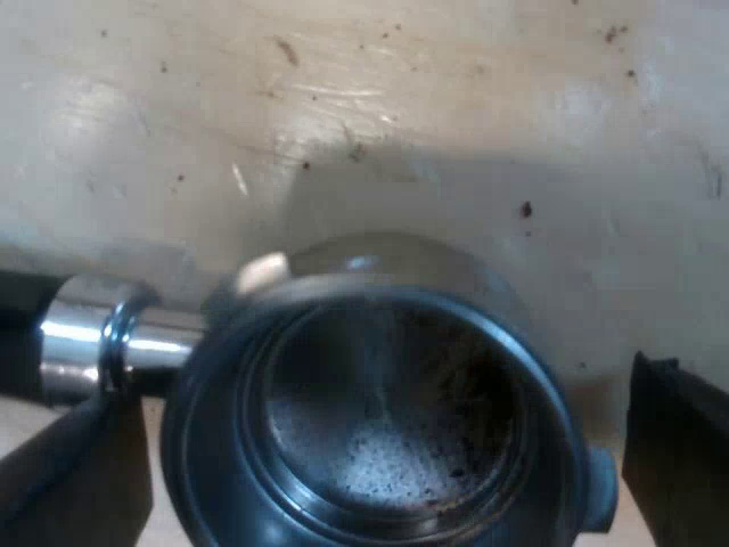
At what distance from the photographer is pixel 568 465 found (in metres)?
0.101

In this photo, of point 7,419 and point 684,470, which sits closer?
point 684,470

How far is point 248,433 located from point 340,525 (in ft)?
0.076

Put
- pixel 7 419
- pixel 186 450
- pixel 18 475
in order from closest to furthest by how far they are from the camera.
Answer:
pixel 18 475
pixel 186 450
pixel 7 419

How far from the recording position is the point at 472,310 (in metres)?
0.095

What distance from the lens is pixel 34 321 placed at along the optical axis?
122mm

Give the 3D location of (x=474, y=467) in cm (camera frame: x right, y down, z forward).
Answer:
(1.8, 3.2, 12.4)

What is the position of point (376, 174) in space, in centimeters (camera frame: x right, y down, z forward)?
(0.0, -2.0, 12.2)

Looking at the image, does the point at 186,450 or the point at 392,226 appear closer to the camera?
the point at 186,450

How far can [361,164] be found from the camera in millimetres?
122

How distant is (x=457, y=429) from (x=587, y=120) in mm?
57

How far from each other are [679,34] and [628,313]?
46 mm

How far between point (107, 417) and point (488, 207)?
6.9 centimetres

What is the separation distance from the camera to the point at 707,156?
0.110 metres

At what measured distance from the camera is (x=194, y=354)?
0.099 metres

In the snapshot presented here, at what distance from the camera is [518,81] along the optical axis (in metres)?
0.112

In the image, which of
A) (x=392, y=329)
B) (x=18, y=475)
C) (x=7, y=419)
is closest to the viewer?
(x=18, y=475)

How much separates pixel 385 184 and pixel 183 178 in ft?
0.125

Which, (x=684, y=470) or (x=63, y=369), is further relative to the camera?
(x=63, y=369)

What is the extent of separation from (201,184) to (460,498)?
7.4 centimetres

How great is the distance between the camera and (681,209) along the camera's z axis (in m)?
0.114

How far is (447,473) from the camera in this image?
125 mm

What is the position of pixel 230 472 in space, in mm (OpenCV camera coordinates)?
(-23, 30, 112)
